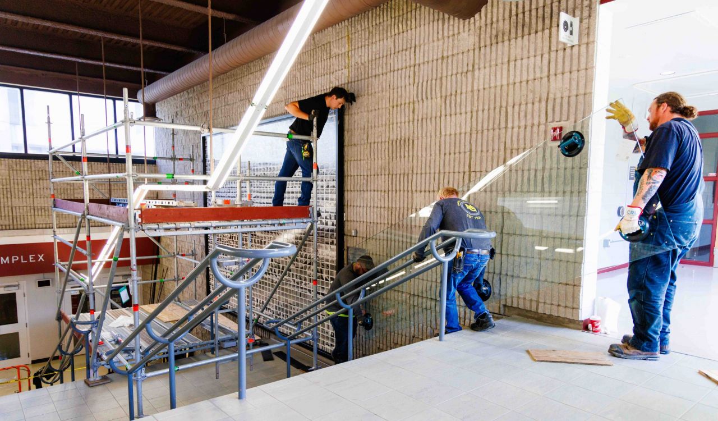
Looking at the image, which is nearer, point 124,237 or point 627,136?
point 627,136

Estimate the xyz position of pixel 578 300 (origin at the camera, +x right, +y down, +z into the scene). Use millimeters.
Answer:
(1694, 692, 3234)

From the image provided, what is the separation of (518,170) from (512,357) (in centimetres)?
139

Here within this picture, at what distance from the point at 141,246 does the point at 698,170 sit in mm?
9580

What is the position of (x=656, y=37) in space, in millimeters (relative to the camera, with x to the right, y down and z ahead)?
(2869, -1668, 4031)

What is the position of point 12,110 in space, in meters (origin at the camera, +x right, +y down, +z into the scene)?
(-6.92, -2.00, 8.35)

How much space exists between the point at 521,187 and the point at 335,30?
321 centimetres

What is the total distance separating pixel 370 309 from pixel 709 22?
4.03 m

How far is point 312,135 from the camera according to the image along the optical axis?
16.1 ft

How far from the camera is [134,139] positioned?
381 inches

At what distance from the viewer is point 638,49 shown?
4.42 metres

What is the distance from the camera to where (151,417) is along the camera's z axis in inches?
78.1

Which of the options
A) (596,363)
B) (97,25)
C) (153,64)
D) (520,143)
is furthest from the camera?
(153,64)

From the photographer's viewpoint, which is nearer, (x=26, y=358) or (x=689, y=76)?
(x=689, y=76)

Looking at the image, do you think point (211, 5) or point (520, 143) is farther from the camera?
point (211, 5)

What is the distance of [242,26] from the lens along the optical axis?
6.94m

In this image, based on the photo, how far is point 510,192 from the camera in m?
3.34

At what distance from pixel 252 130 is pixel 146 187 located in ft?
4.43

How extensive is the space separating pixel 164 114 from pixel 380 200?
269 inches

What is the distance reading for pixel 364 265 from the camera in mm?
4309

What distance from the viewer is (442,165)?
13.2 ft

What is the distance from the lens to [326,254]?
532 centimetres

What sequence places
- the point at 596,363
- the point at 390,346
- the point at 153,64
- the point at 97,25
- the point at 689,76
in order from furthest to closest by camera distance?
the point at 153,64
the point at 97,25
the point at 689,76
the point at 390,346
the point at 596,363
